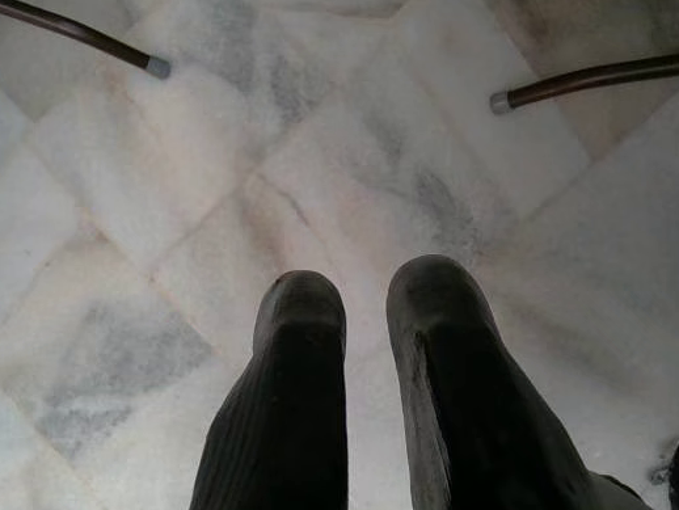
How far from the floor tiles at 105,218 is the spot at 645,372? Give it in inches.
27.7 in

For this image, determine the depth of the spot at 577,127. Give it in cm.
66.9 cm

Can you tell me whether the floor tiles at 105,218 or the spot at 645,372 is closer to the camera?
The spot at 645,372

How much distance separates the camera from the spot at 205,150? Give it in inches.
28.5 in

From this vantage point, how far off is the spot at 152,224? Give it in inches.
28.4 in

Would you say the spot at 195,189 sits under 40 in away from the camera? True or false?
True

